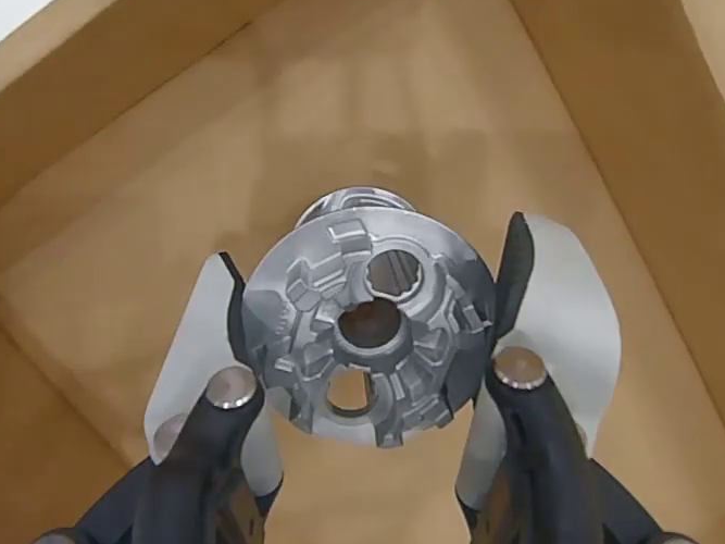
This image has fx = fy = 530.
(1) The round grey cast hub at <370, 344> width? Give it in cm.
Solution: Maybe 5.3 cm.
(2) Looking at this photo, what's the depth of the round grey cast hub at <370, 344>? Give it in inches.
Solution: It's 4.4 in away.
